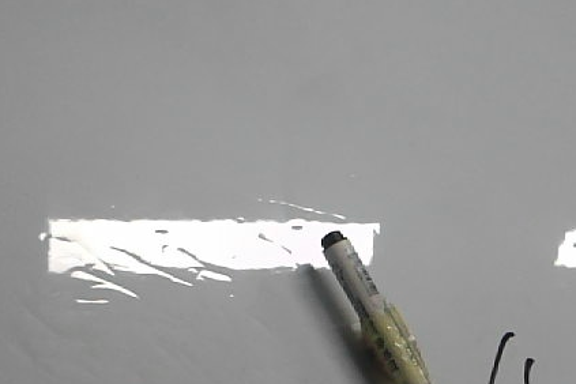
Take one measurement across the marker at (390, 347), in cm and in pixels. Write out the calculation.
Real size: about 2.1 cm
Endpoints: (377, 356), (412, 334)
Apparent size = sqrt((412 - 377)^2 + (356 - 334)^2) = 41 px
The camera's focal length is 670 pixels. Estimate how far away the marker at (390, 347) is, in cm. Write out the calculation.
Distance = focal length * real size / apparent size = 670 * 2.1 / 41 = 34.3 cm
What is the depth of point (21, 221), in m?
0.316
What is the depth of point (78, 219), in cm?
32.7
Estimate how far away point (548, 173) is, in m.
0.452
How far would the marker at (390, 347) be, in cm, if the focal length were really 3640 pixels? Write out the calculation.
Distance = focal length * real size / apparent size = 3640 * 2.1 / 41 = 186.4 cm
